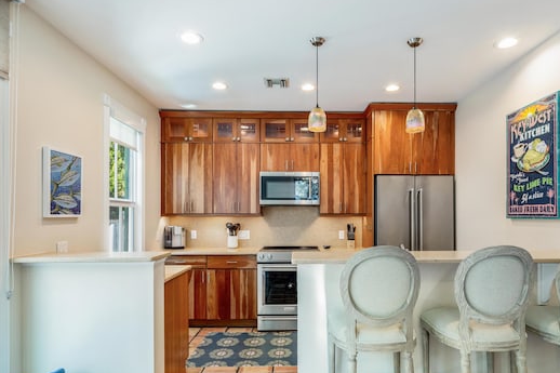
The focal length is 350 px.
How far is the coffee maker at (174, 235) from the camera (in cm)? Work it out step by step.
Edges: (174, 225), (174, 248)
Physical span ≈ 28.4 cm
Span in the image = 248 − 225 = 23 px
Depth = focal length × physical span / span in the image = 350 × 28.4 / 23 = 432.2 cm
